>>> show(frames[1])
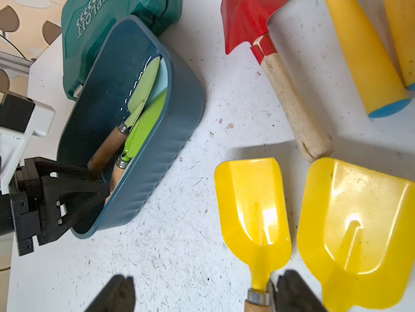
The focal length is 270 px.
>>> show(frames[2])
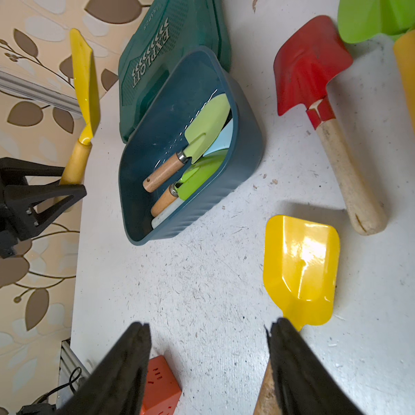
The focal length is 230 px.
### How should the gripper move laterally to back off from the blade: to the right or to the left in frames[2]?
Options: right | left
left

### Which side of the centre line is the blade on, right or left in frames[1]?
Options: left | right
left

